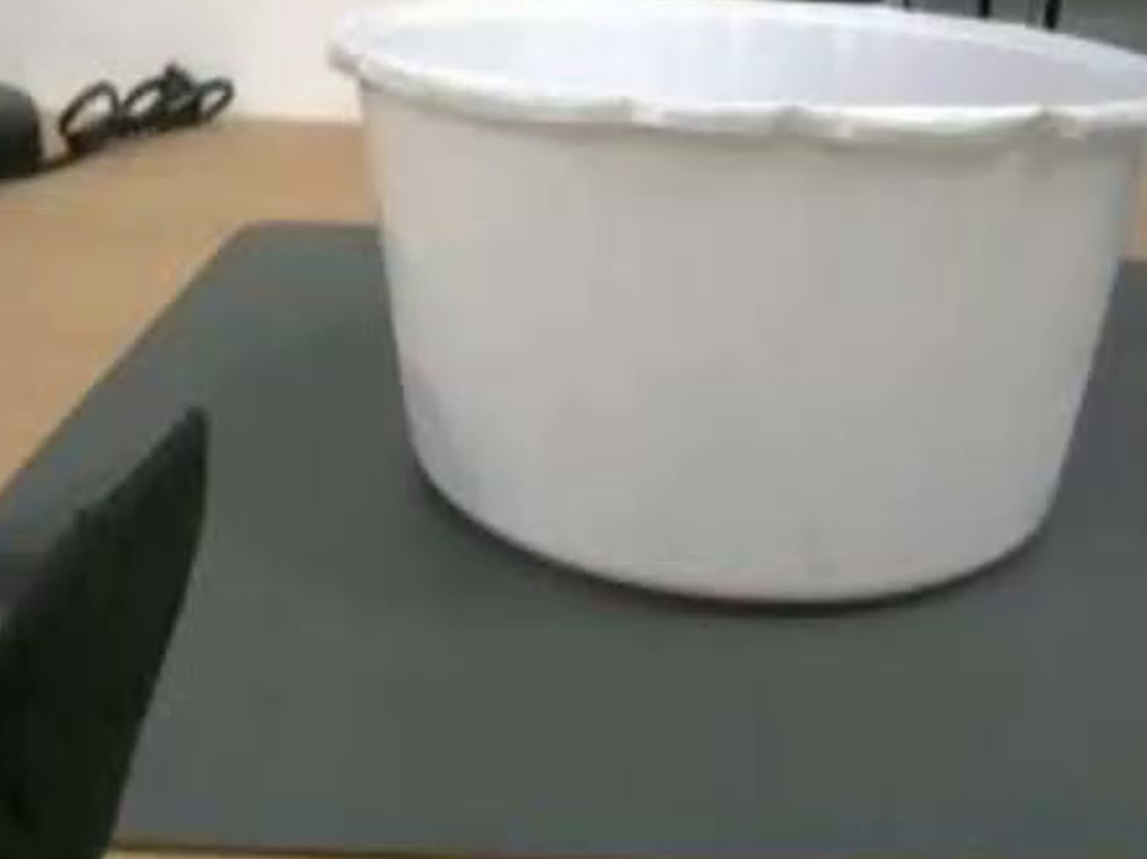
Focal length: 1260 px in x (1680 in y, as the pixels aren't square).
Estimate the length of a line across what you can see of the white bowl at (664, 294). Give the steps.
Real size ~ 18.1 cm
Edges: (390, 281), (1101, 317)
Size in the image = sqrt((1101 - 390)**2 + (317 - 281)**2) = 712 px
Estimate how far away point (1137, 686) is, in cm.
30.3
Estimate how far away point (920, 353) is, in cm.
28.9
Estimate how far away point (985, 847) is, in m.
0.254
